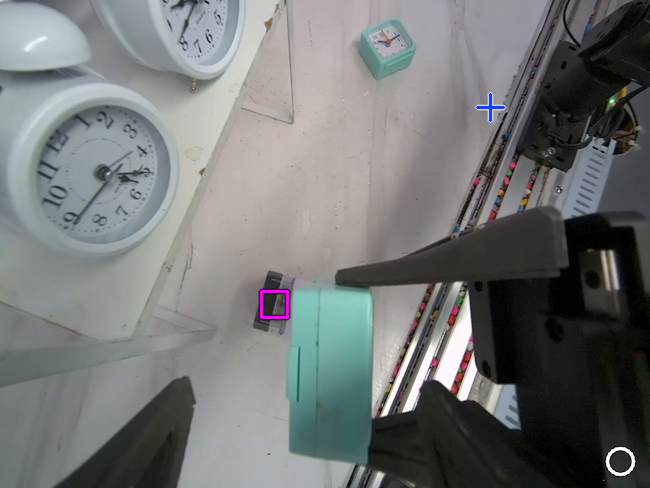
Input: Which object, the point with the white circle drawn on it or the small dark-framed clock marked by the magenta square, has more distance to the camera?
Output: The small dark-framed clock marked by the magenta square is further away.
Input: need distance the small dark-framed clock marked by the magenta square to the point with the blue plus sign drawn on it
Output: Straight line: 0.407 metres.
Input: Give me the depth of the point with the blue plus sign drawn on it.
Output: About 0.415 metres from the camera.
